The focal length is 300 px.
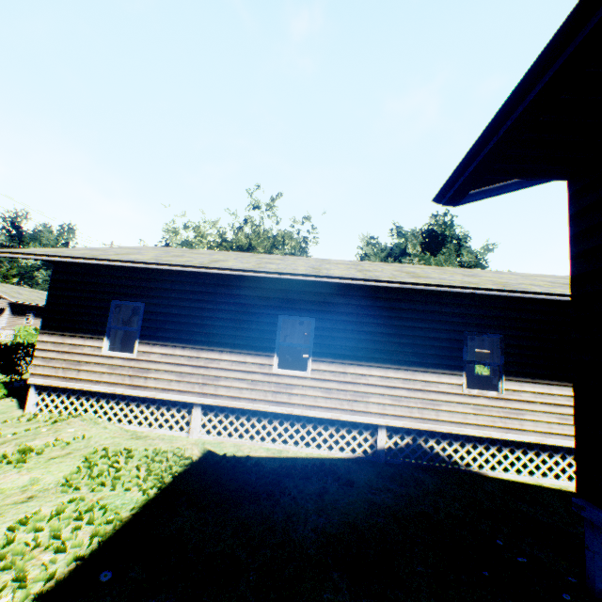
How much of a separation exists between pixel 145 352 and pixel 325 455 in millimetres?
5764

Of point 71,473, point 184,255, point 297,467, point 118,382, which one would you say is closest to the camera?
point 71,473

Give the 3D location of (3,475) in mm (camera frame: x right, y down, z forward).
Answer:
(-3848, 2255, 3891)

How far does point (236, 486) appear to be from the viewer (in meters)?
4.05

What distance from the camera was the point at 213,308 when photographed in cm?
866

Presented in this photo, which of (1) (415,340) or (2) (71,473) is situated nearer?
(2) (71,473)

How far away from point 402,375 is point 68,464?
279 inches

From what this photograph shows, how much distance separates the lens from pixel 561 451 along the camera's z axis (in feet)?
24.7

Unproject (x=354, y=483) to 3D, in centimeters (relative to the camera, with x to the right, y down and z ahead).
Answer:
(112, 384, 632)

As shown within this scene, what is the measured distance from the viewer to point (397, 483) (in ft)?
21.5

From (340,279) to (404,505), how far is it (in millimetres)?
4584

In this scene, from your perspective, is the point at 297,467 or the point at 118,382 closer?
the point at 297,467

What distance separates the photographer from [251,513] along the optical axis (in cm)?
356

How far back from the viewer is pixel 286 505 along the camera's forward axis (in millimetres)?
3803

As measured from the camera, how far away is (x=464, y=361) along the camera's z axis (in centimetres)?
792

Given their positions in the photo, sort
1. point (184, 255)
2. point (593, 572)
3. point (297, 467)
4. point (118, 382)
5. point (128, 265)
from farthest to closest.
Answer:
point (184, 255)
point (118, 382)
point (128, 265)
point (297, 467)
point (593, 572)

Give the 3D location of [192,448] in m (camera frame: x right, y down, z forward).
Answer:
(-1.99, 2.70, 5.52)

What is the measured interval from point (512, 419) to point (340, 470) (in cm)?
461

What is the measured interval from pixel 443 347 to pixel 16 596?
27.3 ft

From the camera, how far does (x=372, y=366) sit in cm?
809

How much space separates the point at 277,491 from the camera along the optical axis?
4.14 meters

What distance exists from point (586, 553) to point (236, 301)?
7.74 metres

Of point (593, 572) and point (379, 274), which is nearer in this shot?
point (593, 572)
